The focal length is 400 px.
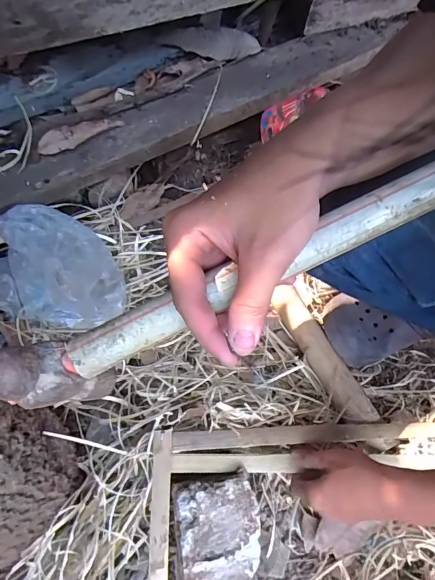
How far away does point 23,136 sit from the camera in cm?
72.9

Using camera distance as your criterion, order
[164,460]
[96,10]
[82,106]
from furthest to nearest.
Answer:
1. [82,106]
2. [96,10]
3. [164,460]

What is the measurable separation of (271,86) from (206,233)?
657 mm

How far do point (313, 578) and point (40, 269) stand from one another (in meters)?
0.52

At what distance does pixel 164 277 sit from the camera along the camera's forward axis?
0.69 meters

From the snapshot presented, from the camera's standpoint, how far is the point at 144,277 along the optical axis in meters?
0.69

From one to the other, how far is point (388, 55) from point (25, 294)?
529 millimetres

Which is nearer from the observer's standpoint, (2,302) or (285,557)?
(285,557)

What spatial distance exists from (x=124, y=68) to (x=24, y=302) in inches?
19.01

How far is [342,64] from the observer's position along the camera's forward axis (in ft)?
2.57

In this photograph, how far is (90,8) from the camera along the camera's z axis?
0.57m

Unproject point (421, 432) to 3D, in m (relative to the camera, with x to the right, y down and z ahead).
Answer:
(0.271, 0.189, 0.525)

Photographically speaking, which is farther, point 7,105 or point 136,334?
point 7,105

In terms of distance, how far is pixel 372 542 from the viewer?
1.602 ft

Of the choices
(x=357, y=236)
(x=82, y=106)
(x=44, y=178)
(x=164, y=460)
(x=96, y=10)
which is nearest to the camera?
(x=357, y=236)

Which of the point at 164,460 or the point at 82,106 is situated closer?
the point at 164,460

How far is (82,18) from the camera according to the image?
57.6 centimetres

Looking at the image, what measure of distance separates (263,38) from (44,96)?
463 mm

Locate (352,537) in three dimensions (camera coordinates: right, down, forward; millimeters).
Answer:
(163, 296, 484)

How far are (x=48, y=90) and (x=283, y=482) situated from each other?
74.7cm

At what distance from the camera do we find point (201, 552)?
1.419ft

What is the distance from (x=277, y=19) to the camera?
2.614 feet

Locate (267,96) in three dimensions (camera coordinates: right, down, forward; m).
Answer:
(0.095, -0.364, 0.741)
